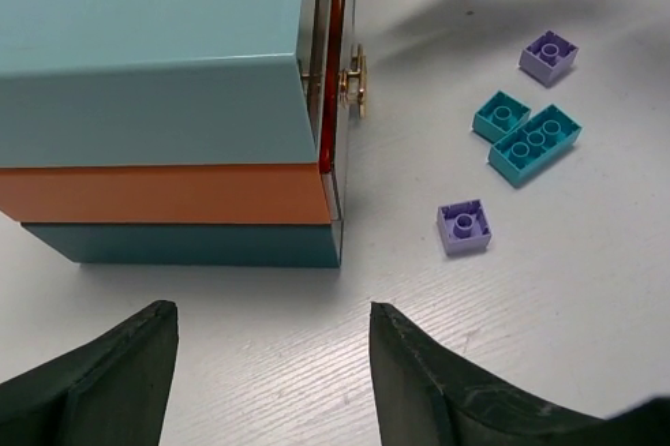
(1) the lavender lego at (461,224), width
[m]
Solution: 0.036 m
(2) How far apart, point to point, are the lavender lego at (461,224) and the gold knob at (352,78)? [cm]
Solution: 14.4 cm
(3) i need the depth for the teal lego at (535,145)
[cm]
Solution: 41.4 cm
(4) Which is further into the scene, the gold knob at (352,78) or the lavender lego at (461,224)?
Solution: The lavender lego
